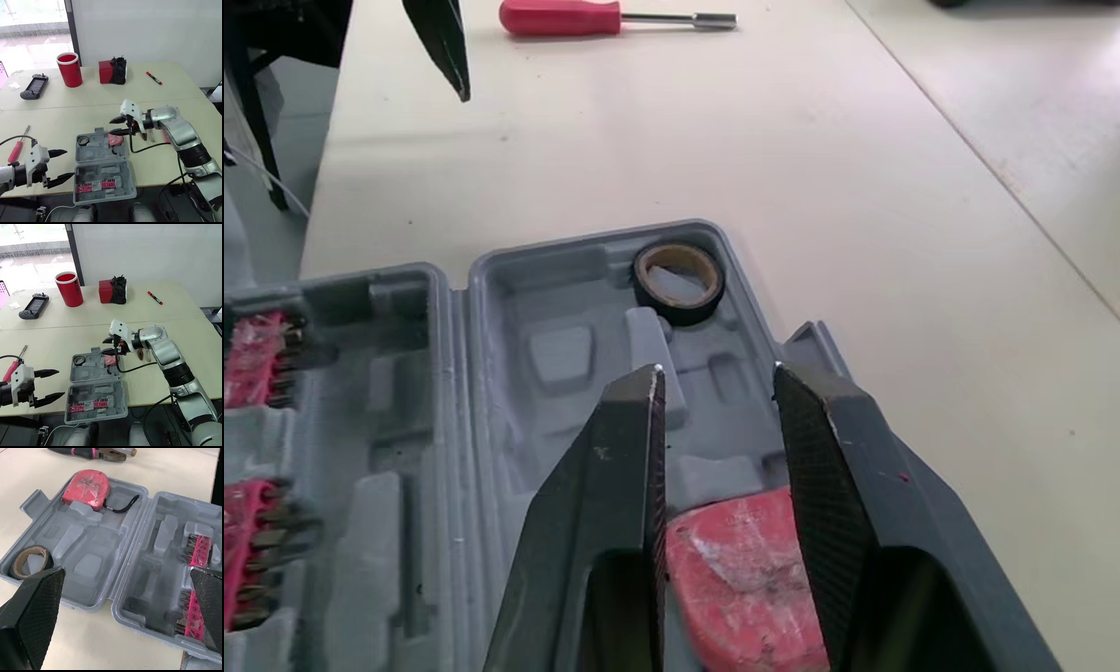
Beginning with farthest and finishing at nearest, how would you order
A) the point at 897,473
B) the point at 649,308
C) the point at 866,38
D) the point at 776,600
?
the point at 866,38 → the point at 649,308 → the point at 776,600 → the point at 897,473

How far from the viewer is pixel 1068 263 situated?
0.934ft

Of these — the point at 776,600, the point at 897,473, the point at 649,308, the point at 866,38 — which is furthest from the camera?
the point at 866,38

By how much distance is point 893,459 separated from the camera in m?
0.066

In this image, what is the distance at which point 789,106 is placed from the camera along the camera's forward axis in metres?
0.357

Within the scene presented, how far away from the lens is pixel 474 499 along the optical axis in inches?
7.42

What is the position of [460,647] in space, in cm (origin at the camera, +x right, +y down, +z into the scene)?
(-6.3, 9.3, 16.0)

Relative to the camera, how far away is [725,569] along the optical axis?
0.173m

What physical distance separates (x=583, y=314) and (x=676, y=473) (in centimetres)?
8.9

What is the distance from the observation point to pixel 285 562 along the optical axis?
18.3cm

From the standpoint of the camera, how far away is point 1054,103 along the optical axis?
372mm

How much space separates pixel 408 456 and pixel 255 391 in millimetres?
68

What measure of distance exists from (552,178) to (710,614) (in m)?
0.241

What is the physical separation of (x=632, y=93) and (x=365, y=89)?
17.8 cm

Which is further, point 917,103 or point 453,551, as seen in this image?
point 917,103

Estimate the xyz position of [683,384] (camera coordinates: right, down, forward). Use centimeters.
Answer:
(0.4, 2.0, 22.8)

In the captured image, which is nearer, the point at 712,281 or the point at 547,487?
the point at 547,487

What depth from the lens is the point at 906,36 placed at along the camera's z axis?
41.9 cm

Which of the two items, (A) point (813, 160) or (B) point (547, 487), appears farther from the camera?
(A) point (813, 160)

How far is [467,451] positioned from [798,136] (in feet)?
0.870

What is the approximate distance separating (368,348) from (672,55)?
28.8 cm

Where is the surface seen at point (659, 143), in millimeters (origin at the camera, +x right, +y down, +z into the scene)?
(-9, -116, 331)

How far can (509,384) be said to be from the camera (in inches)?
8.93
